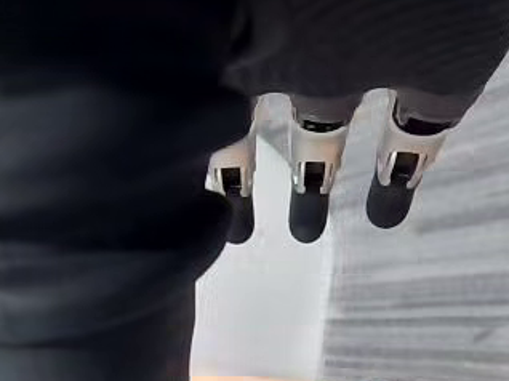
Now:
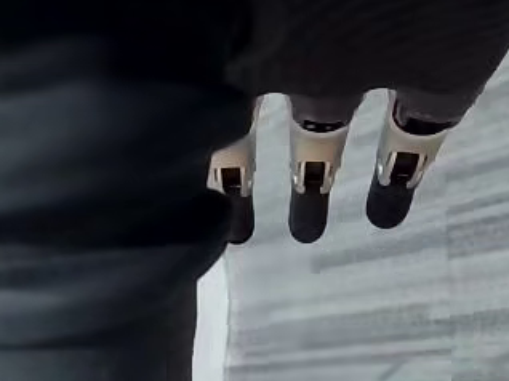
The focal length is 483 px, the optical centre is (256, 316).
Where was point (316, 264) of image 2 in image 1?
[420, 227]
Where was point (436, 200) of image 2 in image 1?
out of view
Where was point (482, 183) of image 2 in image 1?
out of view
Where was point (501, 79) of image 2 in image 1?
out of view
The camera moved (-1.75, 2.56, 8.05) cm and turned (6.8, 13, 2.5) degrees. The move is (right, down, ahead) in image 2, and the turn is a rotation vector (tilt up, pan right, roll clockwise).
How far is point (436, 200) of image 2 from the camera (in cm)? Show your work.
Same point in image 1: out of view, so can't triangulate
Depth by eye ≈ 69.7 cm
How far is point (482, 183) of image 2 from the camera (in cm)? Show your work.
Same point in image 1: out of view, so can't triangulate
Depth by eye ≈ 66.1 cm
